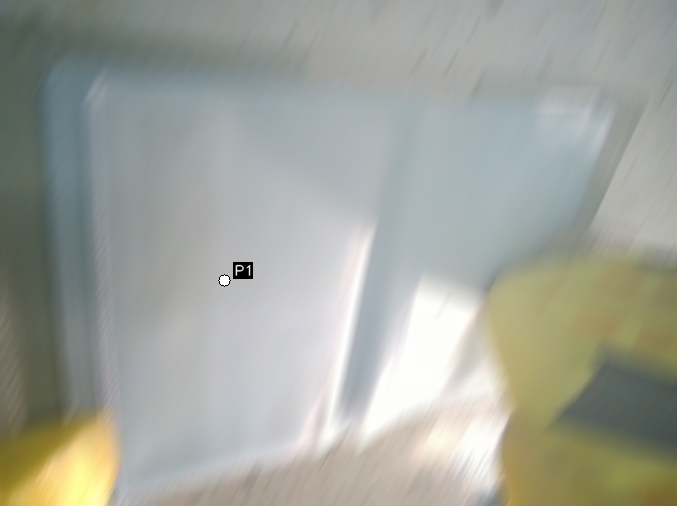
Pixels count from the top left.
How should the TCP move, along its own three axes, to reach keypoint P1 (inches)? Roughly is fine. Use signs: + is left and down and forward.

(1, -1, 1)

